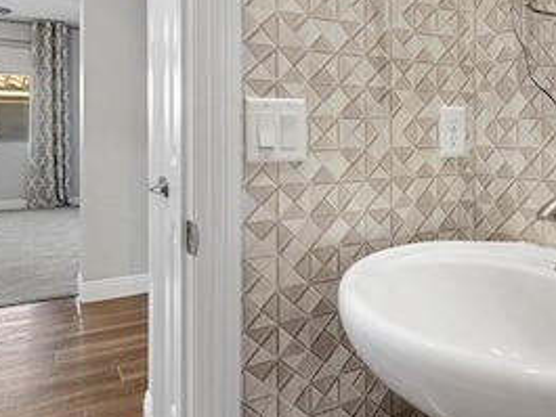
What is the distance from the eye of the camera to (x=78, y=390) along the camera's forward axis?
2592 millimetres

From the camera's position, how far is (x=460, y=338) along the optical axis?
38.5 inches

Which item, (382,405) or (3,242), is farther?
(3,242)

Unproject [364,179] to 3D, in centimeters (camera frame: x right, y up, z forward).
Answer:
(18, 6, 114)

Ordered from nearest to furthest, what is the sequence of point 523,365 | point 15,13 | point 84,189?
point 523,365, point 84,189, point 15,13

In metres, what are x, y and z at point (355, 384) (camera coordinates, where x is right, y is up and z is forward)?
(0.17, -0.36, 1.19)

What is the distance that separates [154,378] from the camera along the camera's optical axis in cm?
208

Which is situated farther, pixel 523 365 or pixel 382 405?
pixel 382 405

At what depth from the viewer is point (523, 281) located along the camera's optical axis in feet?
3.18

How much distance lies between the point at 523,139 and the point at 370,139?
1.14 feet

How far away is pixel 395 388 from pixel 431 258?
1.18 feet

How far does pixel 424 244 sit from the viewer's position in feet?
3.62

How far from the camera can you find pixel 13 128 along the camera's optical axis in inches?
323

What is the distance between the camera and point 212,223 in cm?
102

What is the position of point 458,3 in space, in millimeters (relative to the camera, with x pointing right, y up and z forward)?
(418, 474, 1184)

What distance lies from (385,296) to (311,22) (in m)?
0.53

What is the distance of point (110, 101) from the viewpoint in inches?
144

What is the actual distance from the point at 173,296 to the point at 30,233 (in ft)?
16.2

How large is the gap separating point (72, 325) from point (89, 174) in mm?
876

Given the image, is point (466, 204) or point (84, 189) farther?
point (84, 189)

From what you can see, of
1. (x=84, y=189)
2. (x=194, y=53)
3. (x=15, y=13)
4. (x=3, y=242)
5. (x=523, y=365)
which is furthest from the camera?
(x=15, y=13)

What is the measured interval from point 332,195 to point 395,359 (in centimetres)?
48

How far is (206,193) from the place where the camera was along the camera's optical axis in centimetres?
101
